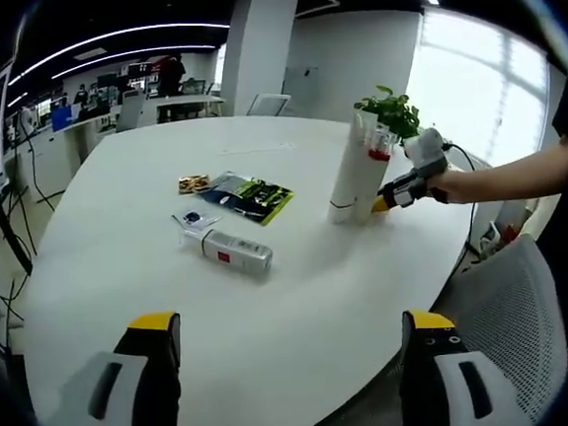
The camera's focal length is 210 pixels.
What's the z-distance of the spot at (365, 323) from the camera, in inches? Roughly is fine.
8
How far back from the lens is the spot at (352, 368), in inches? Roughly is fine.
6
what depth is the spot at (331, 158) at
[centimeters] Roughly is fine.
65
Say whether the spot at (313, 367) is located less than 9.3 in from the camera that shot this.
Yep.
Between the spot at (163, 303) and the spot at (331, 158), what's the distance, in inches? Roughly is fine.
24
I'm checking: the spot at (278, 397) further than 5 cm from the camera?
Yep.
